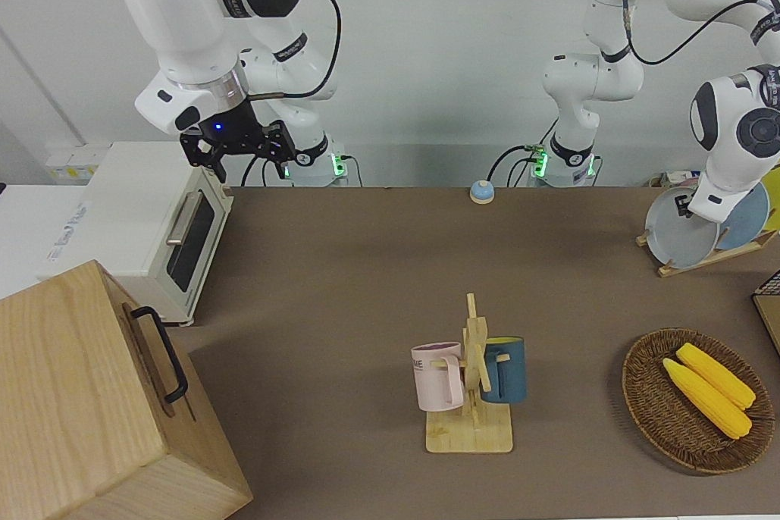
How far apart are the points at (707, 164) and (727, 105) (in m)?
0.11
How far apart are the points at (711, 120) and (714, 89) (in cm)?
4.9
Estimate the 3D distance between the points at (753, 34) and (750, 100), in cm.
17.1
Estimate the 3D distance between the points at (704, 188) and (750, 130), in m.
0.15
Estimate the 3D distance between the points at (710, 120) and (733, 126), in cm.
5.5
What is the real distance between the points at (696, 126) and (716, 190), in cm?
11.8
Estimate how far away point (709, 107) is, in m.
0.73
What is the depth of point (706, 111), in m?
0.74
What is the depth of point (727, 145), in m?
0.71
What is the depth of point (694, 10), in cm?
78.4
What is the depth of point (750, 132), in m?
0.68
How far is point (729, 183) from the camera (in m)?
0.77
